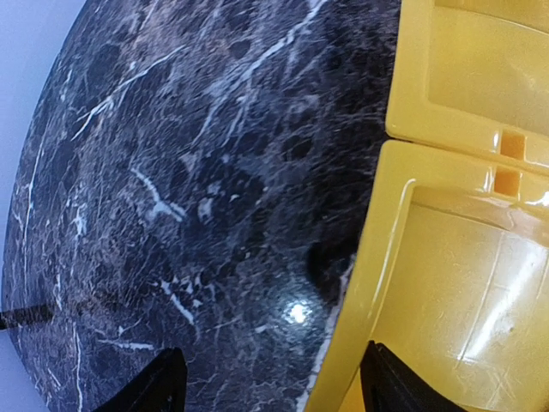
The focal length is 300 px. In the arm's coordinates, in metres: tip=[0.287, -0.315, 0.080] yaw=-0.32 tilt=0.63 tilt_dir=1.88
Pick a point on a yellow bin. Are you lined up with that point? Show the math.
Yellow bin: pixel (449, 287)
Going straight down, the gripper lands at: (321, 313)
Offset right in the picture ~ 0.065 m
Offset up in the picture ~ 0.017 m
Picture right, in the arm's axes = (cos(yaw), sin(yaw)) = (cos(-0.32), sin(-0.32)) = (0.949, -0.315)
Picture up, in the arm's axes = (-sin(yaw), cos(yaw)) = (0.315, 0.949)
Move = offset right * picture right + offset up * picture up = 0.065 * (0.949, -0.315) + 0.017 * (0.315, 0.949) = (0.067, -0.004) m
New position = tip + move = (0.287, -0.315) + (0.067, -0.004) = (0.354, -0.319) m
Length of the move = sqrt(0.067**2 + (-0.004)**2) = 0.067 m
Lined up (within 0.02 m)? 0.067 >= 0.02, so no
